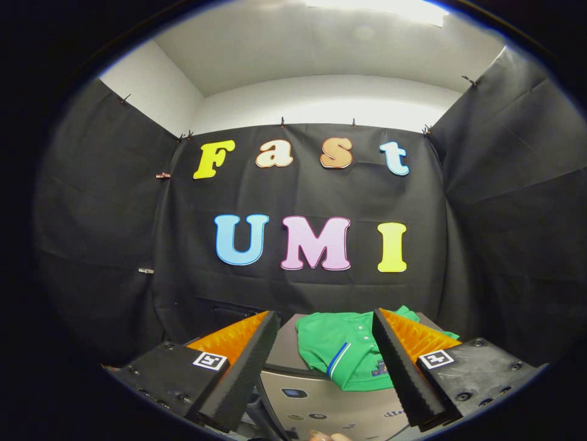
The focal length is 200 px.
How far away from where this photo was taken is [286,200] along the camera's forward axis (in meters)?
1.12

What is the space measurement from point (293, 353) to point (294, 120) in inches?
61.15

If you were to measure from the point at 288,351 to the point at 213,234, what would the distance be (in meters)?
0.96

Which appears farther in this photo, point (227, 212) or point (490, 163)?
point (227, 212)

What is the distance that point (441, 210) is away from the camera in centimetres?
91.3

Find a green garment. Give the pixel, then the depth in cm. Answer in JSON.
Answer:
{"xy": [341, 352], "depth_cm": 26.1}

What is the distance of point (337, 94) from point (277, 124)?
0.64 metres

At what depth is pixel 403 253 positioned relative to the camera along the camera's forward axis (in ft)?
3.01

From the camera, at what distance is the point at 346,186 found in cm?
108.8

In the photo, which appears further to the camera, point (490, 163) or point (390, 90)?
point (390, 90)

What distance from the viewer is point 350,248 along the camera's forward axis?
98.5 centimetres

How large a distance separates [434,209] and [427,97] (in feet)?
4.70

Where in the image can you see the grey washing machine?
(321,401)

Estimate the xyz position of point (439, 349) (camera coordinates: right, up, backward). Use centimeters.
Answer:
(7.0, -7.6, -6.0)

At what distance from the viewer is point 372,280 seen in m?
0.91

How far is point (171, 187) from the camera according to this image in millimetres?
1248

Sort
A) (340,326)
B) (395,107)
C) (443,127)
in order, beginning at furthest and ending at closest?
(395,107) > (443,127) > (340,326)

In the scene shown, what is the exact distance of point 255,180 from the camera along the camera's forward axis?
1.18 m

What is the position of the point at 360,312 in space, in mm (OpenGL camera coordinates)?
(322, -534, -869)
